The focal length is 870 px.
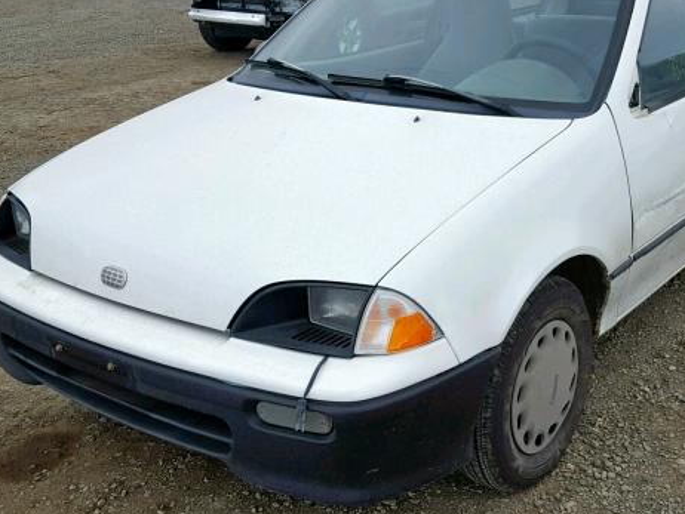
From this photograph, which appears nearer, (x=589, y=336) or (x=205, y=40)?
(x=589, y=336)

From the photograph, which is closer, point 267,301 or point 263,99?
point 267,301

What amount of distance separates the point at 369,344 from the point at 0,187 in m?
4.21

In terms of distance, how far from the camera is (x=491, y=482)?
2.52 metres

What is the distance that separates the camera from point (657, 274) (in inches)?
124

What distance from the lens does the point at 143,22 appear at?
43.8ft

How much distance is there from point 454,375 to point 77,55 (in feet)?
31.0

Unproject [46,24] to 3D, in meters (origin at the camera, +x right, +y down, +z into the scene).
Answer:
(-4.39, -3.47, 13.16)

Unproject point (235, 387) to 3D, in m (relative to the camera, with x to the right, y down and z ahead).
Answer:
(-0.25, 0.31, 2.12)

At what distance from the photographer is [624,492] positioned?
2.66 m

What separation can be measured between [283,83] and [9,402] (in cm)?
151

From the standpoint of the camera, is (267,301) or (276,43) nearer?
(267,301)

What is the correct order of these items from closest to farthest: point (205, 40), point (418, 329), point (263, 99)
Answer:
point (418, 329) < point (263, 99) < point (205, 40)

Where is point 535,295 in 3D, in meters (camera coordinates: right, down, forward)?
(0.54, 0.11, 2.41)

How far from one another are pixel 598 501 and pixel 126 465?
1472 millimetres

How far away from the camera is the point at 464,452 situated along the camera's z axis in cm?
233

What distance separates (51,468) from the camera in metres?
2.84

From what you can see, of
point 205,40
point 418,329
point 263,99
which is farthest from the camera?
point 205,40

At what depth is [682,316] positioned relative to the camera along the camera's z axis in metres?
3.77

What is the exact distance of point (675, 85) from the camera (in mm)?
3091

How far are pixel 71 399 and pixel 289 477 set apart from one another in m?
0.75

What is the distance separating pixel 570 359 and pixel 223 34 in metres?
8.76

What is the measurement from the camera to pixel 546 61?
9.73 feet
